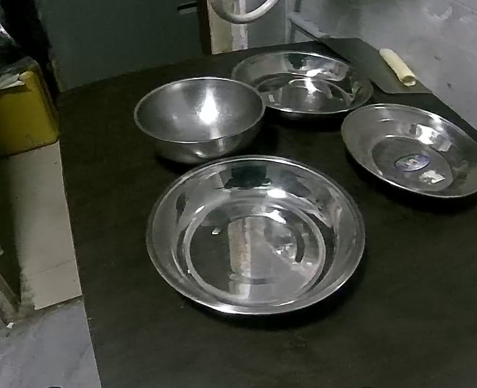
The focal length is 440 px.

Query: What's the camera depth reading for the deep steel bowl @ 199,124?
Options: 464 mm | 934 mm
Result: 464 mm
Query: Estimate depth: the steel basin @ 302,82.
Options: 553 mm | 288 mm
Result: 553 mm
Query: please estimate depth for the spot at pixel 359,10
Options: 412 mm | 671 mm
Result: 671 mm
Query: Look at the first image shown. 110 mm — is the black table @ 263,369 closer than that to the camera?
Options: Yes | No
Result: No
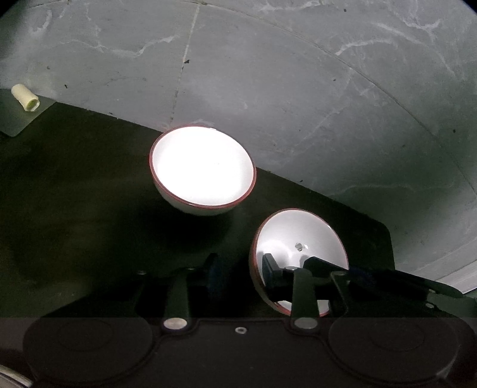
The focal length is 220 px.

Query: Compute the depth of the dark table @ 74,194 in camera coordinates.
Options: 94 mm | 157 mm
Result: 157 mm
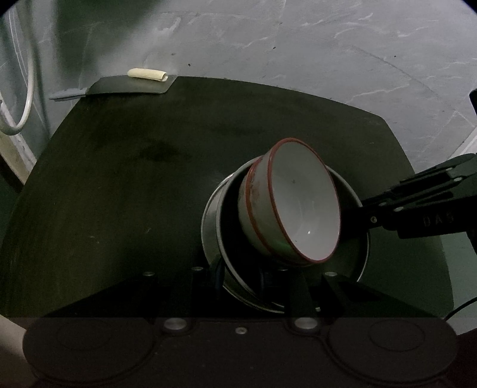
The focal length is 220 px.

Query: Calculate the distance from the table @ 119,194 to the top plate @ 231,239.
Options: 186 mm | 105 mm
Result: 186 mm
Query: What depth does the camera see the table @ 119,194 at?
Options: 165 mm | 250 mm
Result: 250 mm
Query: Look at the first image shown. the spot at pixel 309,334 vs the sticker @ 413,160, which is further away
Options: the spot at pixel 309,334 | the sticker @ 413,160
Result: the sticker @ 413,160
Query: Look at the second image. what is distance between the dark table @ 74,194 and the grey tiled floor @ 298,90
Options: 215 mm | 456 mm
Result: 215 mm
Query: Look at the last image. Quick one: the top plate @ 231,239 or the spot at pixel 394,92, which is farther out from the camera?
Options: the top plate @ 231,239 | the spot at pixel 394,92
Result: the spot at pixel 394,92
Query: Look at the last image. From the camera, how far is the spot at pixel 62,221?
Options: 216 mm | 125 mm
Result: 216 mm
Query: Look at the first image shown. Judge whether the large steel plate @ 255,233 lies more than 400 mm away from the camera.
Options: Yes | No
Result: No
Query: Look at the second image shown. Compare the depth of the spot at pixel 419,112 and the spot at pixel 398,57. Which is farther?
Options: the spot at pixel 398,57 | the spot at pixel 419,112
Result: the spot at pixel 419,112
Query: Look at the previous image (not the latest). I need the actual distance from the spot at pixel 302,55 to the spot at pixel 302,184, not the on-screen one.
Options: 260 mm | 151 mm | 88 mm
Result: 151 mm
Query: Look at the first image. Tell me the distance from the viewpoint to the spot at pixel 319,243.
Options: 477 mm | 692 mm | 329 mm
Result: 329 mm
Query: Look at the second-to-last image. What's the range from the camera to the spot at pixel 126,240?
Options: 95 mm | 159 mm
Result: 159 mm
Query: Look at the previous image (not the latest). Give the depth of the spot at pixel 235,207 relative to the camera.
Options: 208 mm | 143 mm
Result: 208 mm
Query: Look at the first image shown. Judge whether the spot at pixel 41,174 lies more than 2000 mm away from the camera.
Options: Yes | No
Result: No
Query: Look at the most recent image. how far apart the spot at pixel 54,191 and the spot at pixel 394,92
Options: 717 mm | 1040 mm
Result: 717 mm
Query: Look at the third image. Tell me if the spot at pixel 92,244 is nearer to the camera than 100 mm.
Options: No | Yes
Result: No
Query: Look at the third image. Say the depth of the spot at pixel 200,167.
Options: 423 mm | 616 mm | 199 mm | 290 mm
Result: 290 mm
